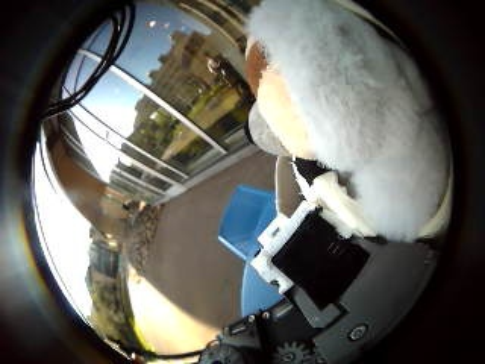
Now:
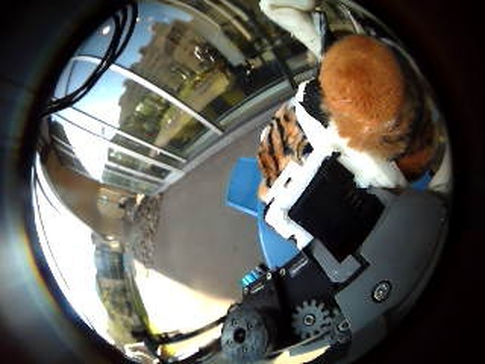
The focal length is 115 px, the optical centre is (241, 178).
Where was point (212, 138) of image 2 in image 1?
[216, 157]
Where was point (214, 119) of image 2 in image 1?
[220, 136]
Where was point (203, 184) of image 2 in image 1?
[202, 204]
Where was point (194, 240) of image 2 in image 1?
[186, 261]
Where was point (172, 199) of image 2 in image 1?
[171, 212]
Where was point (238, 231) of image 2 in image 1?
[231, 263]
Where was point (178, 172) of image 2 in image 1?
[179, 186]
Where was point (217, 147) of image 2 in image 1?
[220, 166]
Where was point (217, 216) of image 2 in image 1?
[211, 242]
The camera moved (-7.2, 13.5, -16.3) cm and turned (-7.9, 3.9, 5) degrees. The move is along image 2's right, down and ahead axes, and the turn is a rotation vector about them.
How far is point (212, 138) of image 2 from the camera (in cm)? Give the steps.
In image 1: (216, 157)
Lens distortion: small
Without the rotation = (216, 157) rotated by (7.9, -3.9, -5) degrees = (204, 142)
Disparity in x = 204 - 212 = -8 px, too small to triangulate
Depth by eye ≈ 184.4 cm
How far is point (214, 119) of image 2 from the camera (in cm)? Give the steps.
In image 1: (220, 136)
Lens distortion: too large to triangulate
Depth by eye ≈ 163.5 cm
